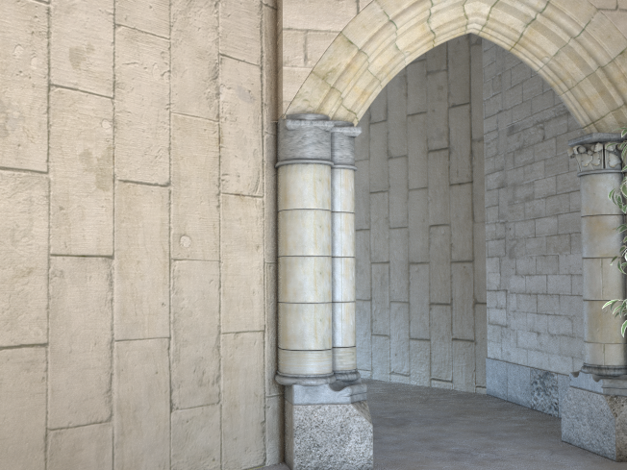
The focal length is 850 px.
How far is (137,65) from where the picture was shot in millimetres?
3690

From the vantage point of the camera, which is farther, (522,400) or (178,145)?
(522,400)

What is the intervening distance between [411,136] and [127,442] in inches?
193

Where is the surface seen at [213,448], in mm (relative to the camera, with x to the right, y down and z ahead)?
(-473, 1004, 3990)

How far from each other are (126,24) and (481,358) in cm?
456

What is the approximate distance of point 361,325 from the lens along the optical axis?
27.1 ft

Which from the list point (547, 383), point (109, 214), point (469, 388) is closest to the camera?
point (109, 214)

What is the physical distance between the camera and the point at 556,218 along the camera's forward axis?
5.96 meters

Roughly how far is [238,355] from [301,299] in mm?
413

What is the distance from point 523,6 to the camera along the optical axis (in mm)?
4648

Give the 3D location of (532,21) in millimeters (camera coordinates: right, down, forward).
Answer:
(1184, -1159, 4696)

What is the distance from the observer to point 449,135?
7.48 m

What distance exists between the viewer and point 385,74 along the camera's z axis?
4.56m

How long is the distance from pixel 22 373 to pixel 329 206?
1.77 meters

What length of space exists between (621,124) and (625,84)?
0.79 ft

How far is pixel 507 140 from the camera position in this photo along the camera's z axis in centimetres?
674

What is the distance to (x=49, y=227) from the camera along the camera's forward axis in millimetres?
3292

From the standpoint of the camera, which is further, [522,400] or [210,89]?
[522,400]

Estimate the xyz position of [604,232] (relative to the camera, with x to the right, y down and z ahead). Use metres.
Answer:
(1.58, -0.02, 4.73)

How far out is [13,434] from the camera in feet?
10.3

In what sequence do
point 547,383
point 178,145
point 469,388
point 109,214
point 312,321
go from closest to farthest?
point 109,214 < point 178,145 < point 312,321 < point 547,383 < point 469,388

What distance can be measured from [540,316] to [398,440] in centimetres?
173
